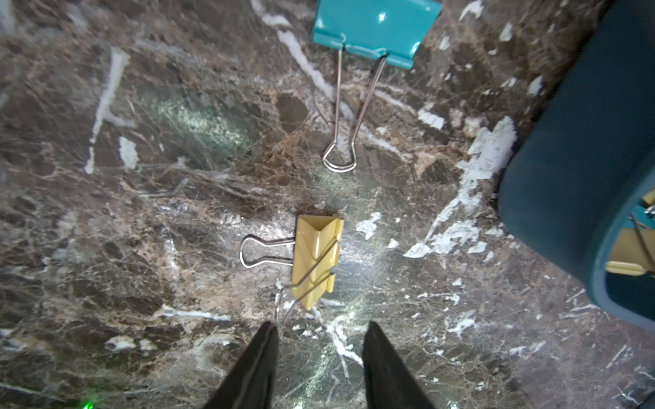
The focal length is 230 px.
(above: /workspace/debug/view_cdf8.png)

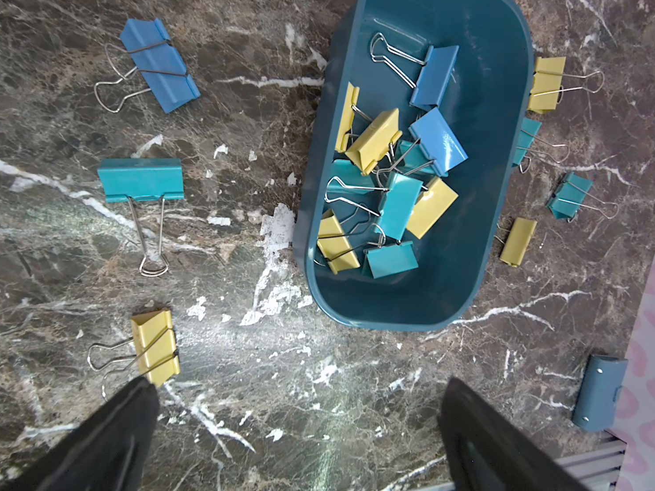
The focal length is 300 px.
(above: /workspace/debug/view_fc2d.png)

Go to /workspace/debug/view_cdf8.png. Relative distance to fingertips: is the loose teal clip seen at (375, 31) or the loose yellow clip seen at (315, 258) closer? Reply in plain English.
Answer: It would be the loose yellow clip.
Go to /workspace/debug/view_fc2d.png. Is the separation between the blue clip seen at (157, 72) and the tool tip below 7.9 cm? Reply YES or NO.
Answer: NO
